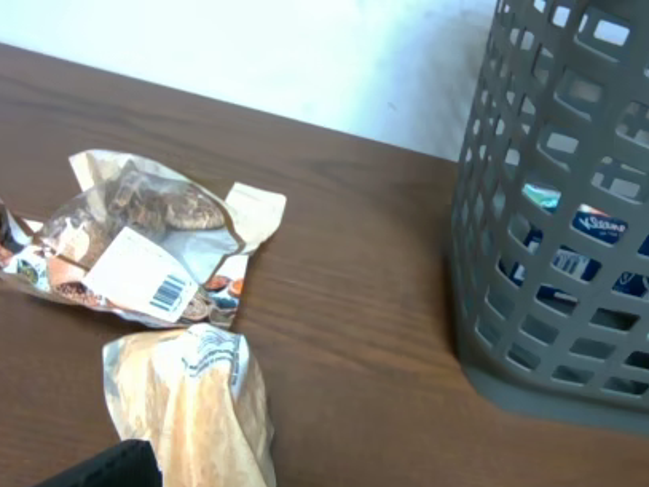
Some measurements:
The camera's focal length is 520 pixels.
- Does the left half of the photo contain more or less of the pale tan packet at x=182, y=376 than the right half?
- More
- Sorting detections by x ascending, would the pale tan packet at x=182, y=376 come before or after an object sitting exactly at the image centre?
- Before
